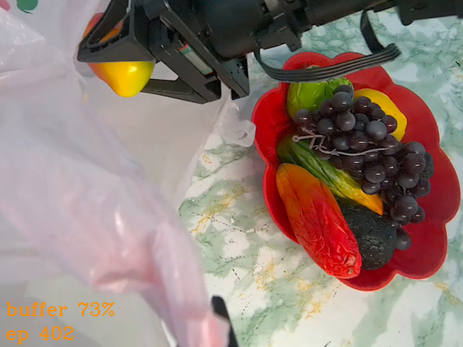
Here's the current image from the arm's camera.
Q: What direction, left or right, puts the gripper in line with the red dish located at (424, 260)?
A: right
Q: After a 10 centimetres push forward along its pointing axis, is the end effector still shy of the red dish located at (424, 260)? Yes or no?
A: yes
